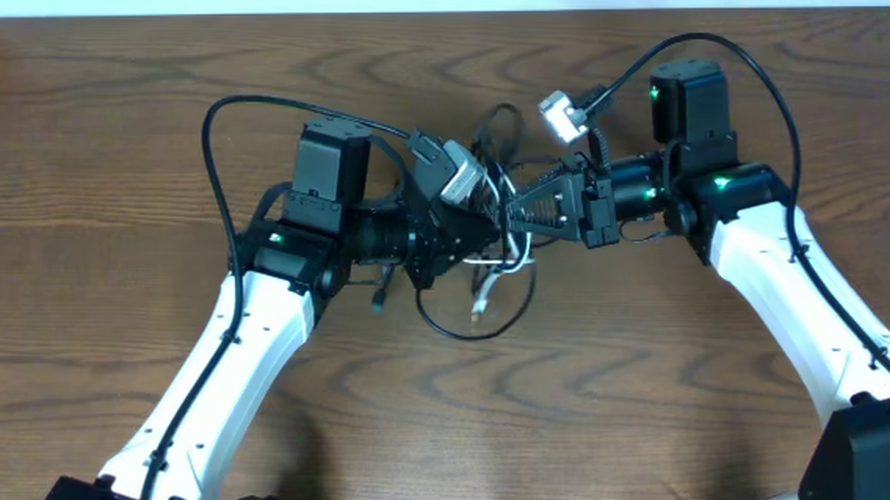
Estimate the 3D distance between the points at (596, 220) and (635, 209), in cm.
3.9
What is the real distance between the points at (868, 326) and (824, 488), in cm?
10.8
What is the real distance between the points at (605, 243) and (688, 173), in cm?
9.1
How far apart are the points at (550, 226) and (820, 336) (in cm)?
25.4
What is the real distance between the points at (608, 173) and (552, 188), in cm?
5.5
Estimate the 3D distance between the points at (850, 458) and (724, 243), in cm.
18.6
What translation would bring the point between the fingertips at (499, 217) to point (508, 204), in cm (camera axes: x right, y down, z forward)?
0.8, -1.1, -0.8
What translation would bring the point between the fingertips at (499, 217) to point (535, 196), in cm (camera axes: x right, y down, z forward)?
3.1, -1.7, -1.6
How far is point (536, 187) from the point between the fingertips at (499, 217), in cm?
4.5
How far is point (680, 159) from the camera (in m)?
0.606
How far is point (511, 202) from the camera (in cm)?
65.5
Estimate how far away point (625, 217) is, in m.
0.649
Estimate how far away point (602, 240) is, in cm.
62.7
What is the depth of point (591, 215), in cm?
65.0
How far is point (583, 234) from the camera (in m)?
0.658
